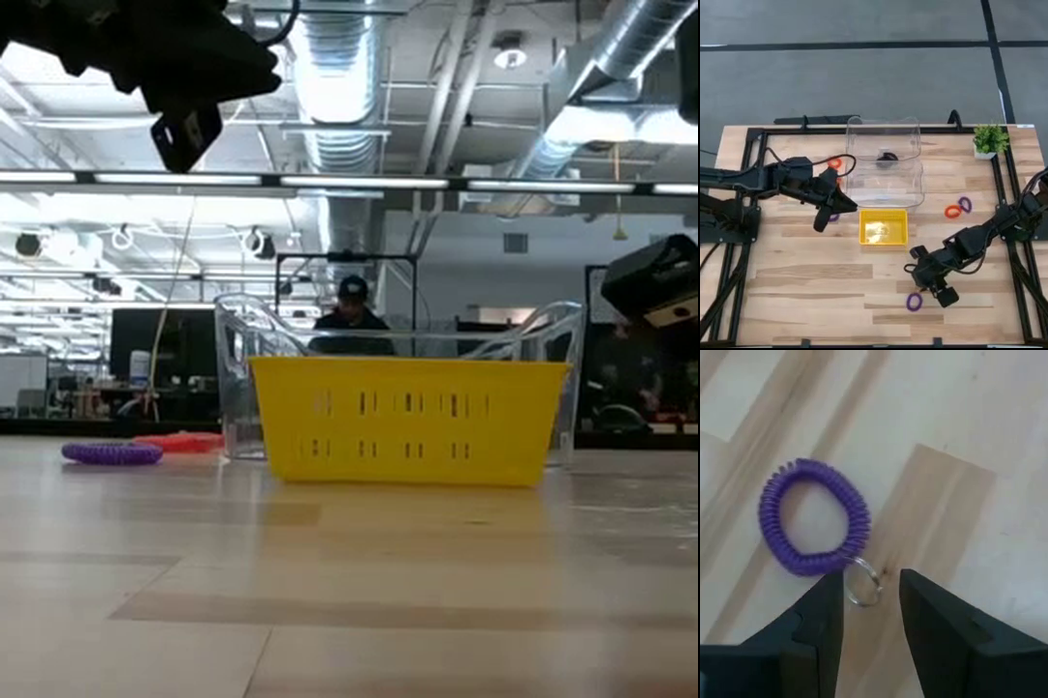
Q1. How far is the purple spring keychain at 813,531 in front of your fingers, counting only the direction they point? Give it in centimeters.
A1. 3.5

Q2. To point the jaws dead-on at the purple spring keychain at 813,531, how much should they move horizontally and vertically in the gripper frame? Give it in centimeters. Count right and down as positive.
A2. [-2.4, -0.4]

